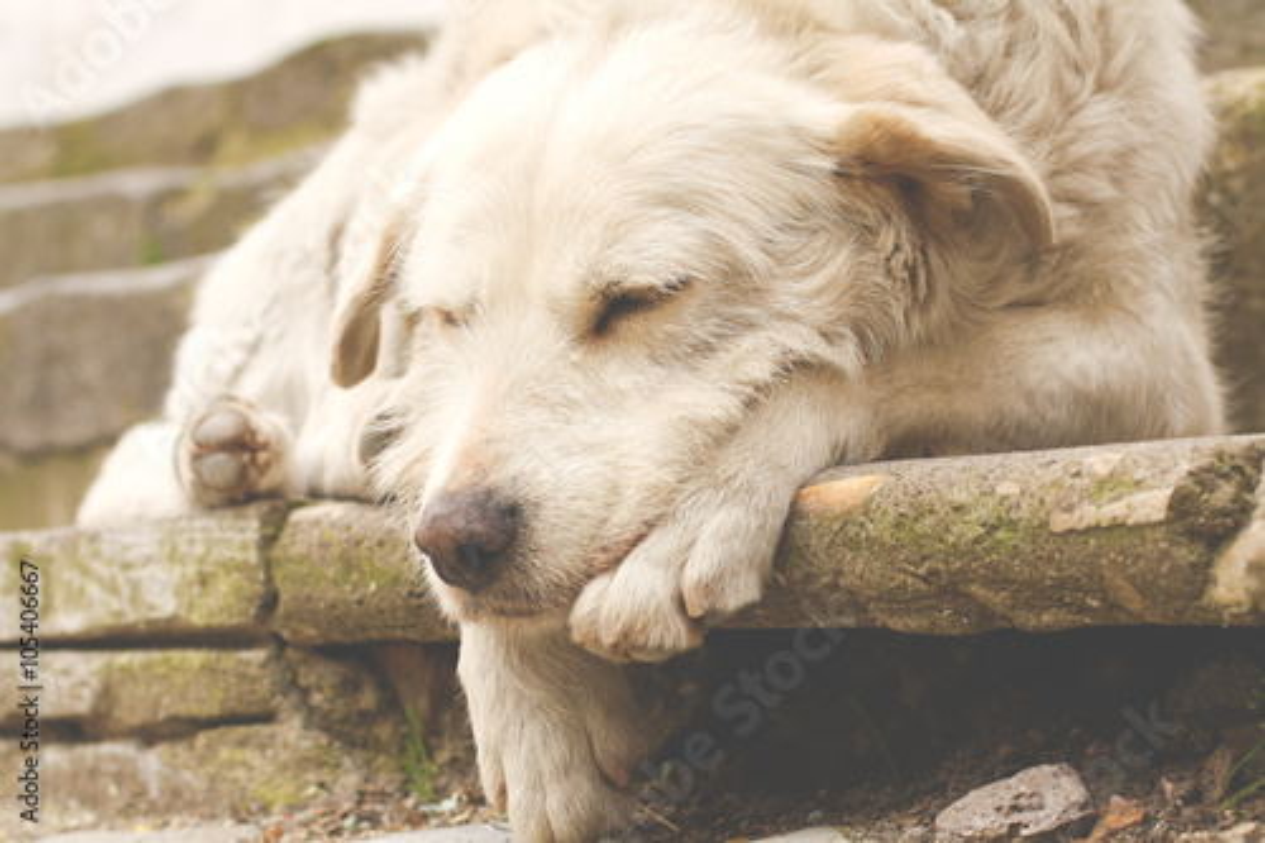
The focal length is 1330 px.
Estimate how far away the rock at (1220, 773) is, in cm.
175.4
